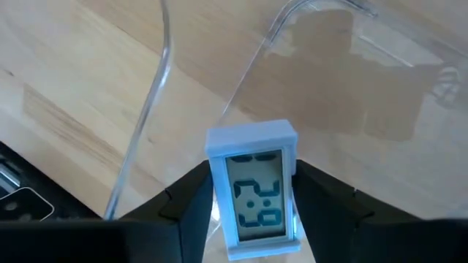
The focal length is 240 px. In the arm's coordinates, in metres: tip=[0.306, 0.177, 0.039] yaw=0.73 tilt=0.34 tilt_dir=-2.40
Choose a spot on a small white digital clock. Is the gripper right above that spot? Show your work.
Small white digital clock: pixel (252, 190)
Going straight down, the gripper lands at: (255, 170)
Error right in the picture ≈ 0.002 m
Error up in the picture ≈ -0.003 m
Picture right, in the arm's axes = (cos(yaw), sin(yaw)) = (cos(0.73), sin(0.73)) = (0.745, 0.667)
Picture up, in the arm's axes = (-sin(yaw), cos(yaw)) = (-0.667, 0.745)
Move = error right × picture right + error up × picture up = 0.002 × (0.745, 0.667) + (-0.003) × (-0.667, 0.745) = (0.003, -0.001) m
Goal = tip + move = (0.306, 0.177) + (0.003, -0.001) = (0.309, 0.176) m
Distance to move = √(0.003² + (-0.001)²) = 0.003 m
Lined up (within 0.02 m)? 0.003 < 0.02, so yes
